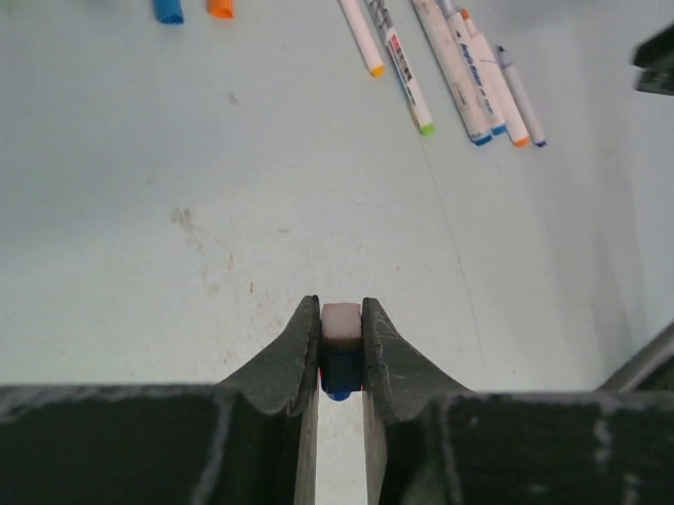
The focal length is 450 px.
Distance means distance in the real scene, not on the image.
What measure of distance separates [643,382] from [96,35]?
537 mm

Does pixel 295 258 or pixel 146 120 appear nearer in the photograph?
pixel 146 120

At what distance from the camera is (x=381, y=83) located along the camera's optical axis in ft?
0.973

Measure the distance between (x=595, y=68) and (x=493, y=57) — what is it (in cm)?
15.3

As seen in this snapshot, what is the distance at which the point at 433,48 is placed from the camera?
31.2 cm

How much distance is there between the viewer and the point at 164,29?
9.11 inches

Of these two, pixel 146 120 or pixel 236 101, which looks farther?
pixel 236 101

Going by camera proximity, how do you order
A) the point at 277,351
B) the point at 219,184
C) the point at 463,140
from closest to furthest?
the point at 277,351 → the point at 219,184 → the point at 463,140

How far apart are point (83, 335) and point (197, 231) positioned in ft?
0.236

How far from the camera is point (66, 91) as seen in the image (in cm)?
21.1

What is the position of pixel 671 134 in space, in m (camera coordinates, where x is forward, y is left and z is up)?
(0.487, -0.372, 0.132)

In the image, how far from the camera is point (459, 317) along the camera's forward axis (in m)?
0.332

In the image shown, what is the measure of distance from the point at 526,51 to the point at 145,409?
412 mm

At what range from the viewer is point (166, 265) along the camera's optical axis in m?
0.233

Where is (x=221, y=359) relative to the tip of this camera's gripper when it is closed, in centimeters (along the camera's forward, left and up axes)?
(9.7, 6.4, -4.0)

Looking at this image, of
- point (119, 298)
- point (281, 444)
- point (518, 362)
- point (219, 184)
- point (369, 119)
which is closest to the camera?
point (281, 444)

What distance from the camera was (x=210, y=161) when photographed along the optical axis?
0.243m

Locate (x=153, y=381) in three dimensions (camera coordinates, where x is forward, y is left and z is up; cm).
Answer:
(23.0, 9.3, -6.5)

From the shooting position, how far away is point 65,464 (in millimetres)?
32

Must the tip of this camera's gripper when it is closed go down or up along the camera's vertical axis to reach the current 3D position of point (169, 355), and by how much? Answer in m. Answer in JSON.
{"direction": "down", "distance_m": 0.035}

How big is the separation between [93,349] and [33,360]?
0.024 metres

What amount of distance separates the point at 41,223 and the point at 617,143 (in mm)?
478

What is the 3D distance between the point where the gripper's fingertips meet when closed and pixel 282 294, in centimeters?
11.9

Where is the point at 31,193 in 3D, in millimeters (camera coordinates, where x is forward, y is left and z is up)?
(205, 136, 27)

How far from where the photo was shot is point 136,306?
226 mm

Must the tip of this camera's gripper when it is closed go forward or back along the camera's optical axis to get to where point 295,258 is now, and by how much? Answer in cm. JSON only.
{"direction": "forward", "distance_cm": 11.8}
